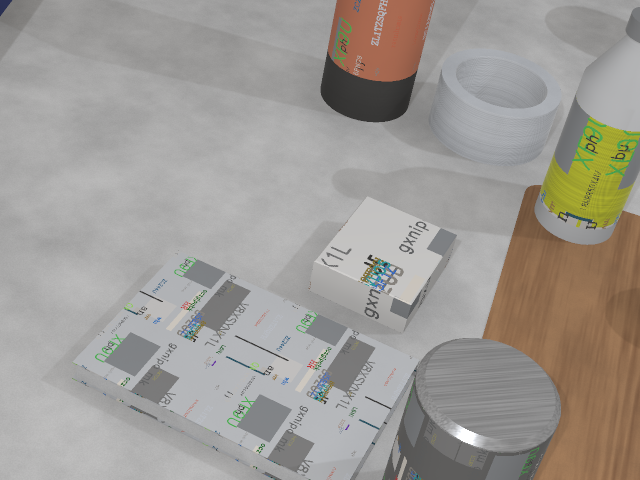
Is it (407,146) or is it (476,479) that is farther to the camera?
(407,146)

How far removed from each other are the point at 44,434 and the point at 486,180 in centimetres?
41.0

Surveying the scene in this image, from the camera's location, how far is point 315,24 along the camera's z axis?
101.1 cm

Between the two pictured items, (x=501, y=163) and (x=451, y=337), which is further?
(x=501, y=163)

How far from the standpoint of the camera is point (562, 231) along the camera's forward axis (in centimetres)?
82.3

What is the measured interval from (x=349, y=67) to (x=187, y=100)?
0.435 feet

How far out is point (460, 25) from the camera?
105.3cm

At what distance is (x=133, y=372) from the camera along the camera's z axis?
0.644 metres

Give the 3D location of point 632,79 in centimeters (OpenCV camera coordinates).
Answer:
(21.0, -10.8, 74.3)

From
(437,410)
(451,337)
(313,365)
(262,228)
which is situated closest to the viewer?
(437,410)

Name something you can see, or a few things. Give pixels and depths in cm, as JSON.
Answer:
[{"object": "box", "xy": [382, 263], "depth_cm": 73.2}]

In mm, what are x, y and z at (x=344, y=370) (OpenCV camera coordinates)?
(15, 79, 672)

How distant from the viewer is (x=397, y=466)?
1.883ft

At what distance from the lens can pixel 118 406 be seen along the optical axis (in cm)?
64.3

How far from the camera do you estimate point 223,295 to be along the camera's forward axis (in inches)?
27.73

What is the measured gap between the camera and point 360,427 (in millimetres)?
640

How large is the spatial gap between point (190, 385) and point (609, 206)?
345 mm

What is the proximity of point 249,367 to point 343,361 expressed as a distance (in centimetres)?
5.9
